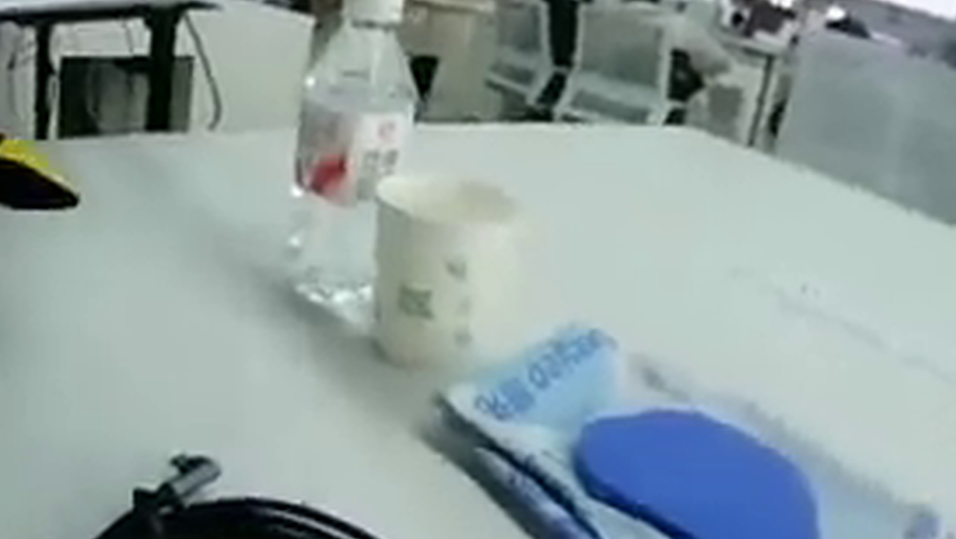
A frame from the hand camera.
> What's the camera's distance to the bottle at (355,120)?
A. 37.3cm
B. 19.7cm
A
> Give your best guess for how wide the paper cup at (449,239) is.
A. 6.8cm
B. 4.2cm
A
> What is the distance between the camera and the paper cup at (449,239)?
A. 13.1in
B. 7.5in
A
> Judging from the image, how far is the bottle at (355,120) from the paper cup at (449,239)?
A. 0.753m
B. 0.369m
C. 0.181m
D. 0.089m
D
